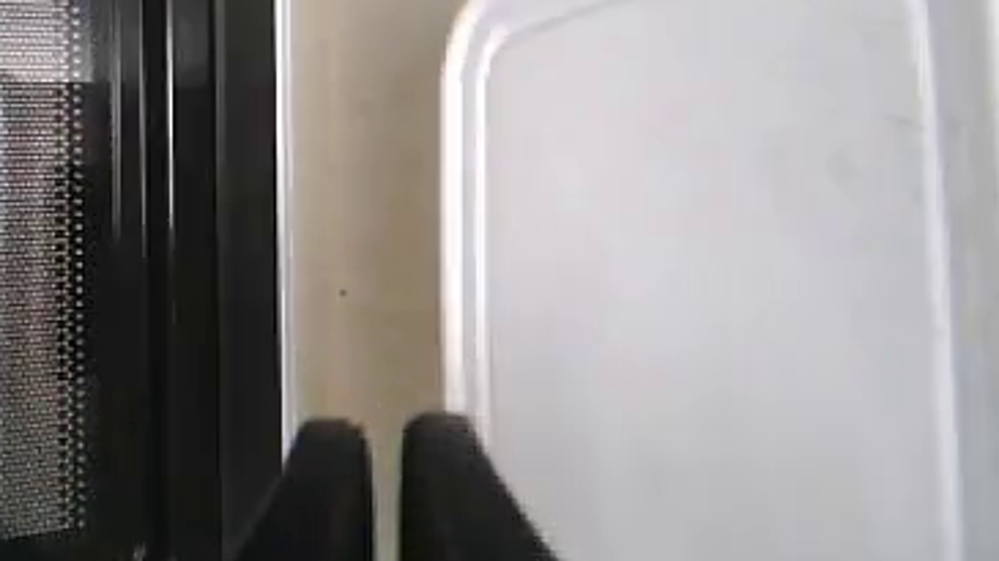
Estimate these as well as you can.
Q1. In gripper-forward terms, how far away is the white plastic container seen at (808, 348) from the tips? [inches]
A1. 3

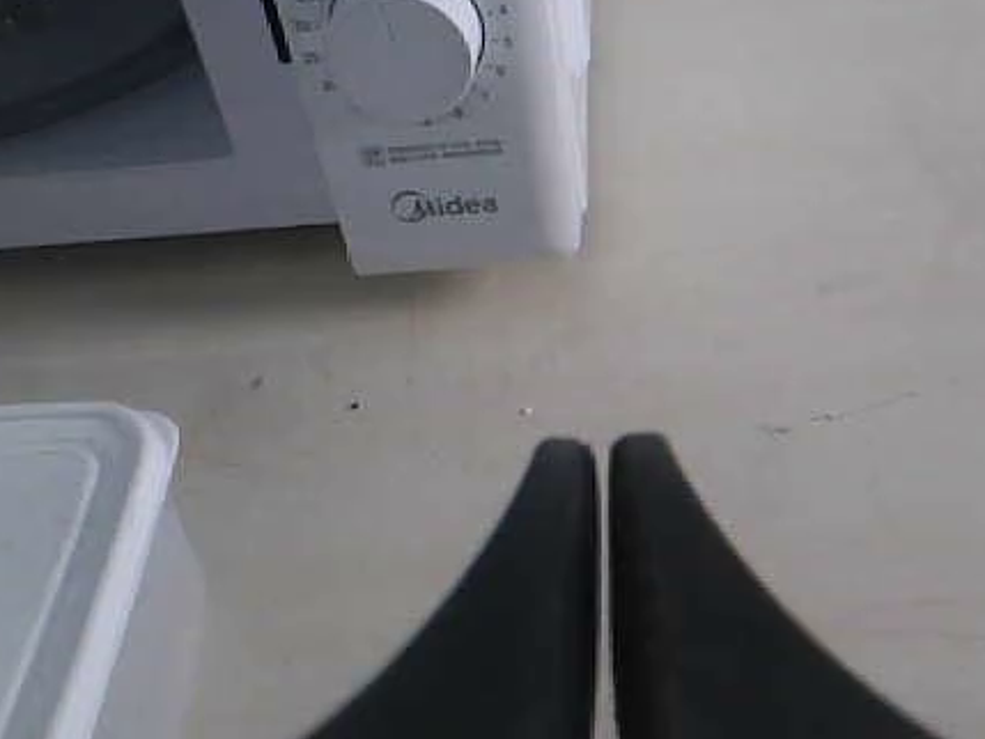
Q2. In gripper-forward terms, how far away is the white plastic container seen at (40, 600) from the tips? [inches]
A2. 4

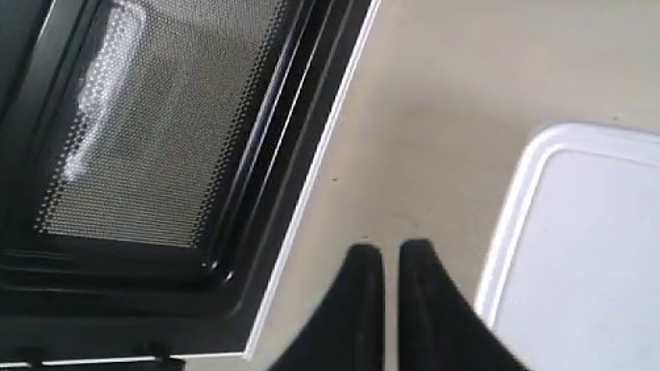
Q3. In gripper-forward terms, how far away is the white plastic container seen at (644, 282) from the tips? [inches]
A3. 6

